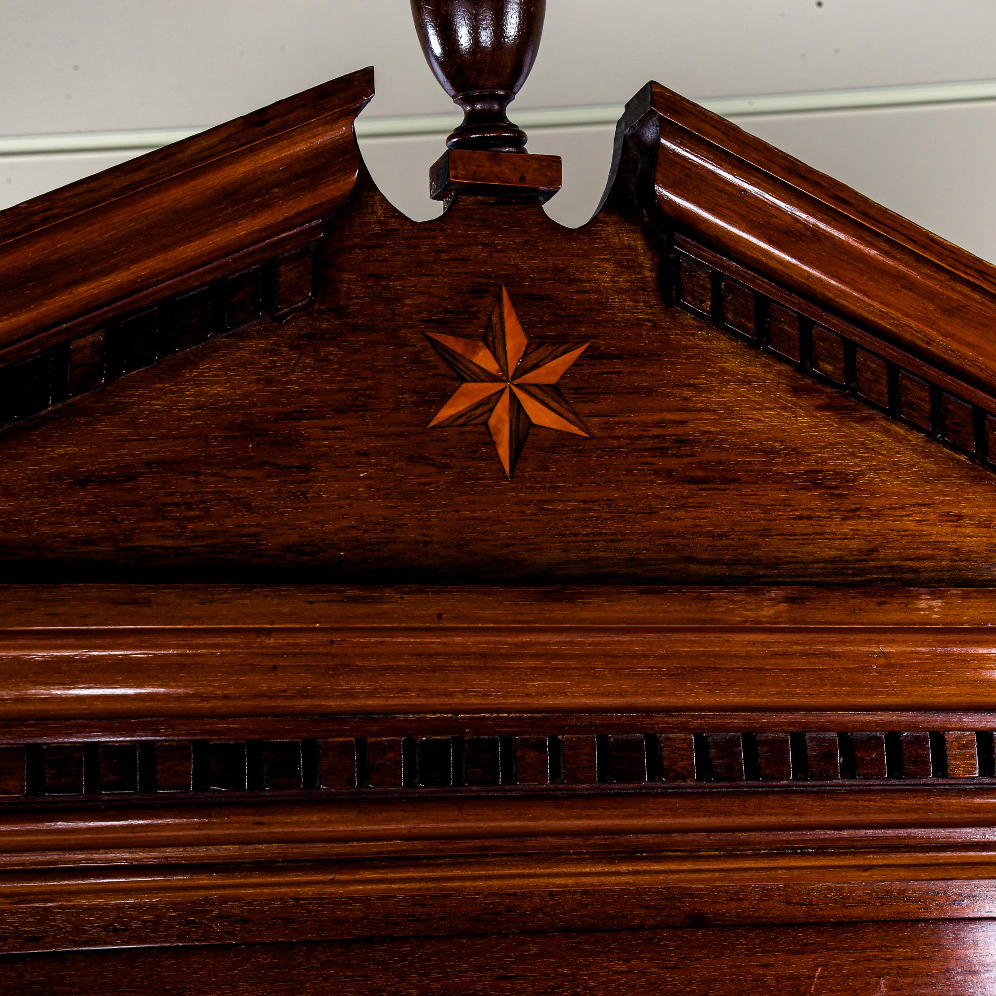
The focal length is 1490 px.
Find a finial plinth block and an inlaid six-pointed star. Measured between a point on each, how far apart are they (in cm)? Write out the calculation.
Finial plinth block: pixel (494, 174), depth ~ 58.1 cm
Inlaid six-pointed star: pixel (507, 381), depth ~ 58.7 cm
Gap across the image ~ 8.1 cm
Depth gap = 58.7 - 58.1 = 0.6 cm
Total distance = sqrt(gap across the image**2 + depth gap**2) = sqrt(8.1**2 + 0.6**2) = 8.1 cm
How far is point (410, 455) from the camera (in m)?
0.58
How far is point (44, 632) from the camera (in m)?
0.55
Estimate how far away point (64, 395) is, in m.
0.56
